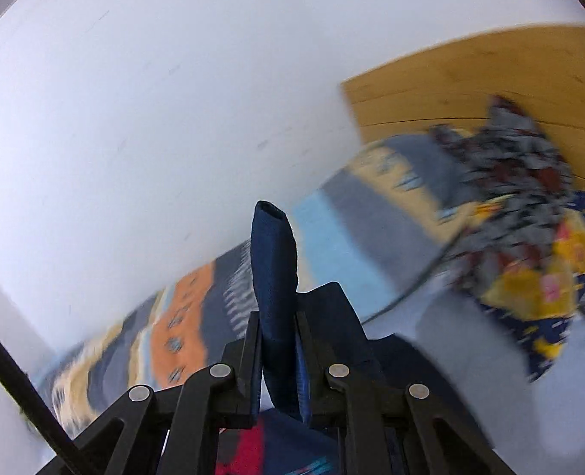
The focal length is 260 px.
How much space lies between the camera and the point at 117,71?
66.2 cm

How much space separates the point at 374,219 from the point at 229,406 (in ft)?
1.547

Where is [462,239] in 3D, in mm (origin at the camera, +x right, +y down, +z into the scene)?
(299, 0, 396)

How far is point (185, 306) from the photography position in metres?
0.643

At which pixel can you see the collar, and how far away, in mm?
(244,457), 314 mm

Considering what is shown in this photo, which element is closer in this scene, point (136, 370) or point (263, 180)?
point (136, 370)

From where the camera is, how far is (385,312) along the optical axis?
482 mm

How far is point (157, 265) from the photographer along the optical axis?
0.944 meters

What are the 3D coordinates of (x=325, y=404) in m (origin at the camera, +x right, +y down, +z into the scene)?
(0.010, 0.045, 0.061)

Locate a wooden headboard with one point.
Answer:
(493,80)

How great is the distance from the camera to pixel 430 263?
443 mm

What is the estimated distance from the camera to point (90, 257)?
2.766 feet

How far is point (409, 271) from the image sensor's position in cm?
44.4

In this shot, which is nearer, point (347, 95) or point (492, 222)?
point (492, 222)

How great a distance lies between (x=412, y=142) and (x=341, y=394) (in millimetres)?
507

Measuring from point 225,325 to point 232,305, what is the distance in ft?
0.146

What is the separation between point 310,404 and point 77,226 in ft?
3.680

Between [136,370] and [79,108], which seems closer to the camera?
[136,370]

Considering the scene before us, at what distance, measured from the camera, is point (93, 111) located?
0.681 meters
